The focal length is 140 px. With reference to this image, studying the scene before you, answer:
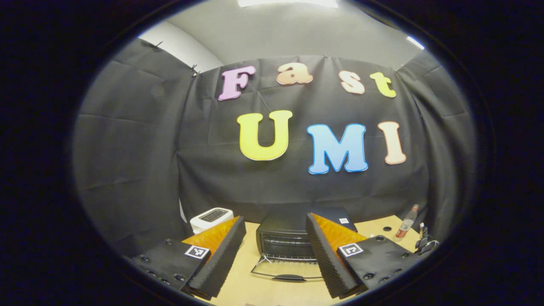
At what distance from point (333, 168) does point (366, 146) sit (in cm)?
26.5

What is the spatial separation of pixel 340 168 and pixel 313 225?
687 millimetres

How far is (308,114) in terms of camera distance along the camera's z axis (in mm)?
764

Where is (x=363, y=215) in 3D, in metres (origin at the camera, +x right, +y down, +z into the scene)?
(0.580, 0.431, 0.648)

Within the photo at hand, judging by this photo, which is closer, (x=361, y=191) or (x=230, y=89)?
(x=361, y=191)

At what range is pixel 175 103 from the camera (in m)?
0.77

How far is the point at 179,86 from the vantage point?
2.560ft

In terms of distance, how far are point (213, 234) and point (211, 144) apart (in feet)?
2.74

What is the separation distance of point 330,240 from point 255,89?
975 millimetres

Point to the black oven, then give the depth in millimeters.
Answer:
(284, 238), 410 millimeters

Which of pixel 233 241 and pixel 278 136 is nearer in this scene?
pixel 233 241

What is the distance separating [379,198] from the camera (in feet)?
2.04

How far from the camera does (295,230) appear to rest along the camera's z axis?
15.33 inches

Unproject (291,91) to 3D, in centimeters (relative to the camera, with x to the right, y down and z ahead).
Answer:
(12.3, -47.6, 78.5)

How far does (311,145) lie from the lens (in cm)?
75.0

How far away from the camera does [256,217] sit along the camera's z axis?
2.554ft

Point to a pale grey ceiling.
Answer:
(297,34)

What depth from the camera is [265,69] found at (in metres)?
0.82

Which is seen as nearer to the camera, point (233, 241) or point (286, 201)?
point (233, 241)

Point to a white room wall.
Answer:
[187, 51]
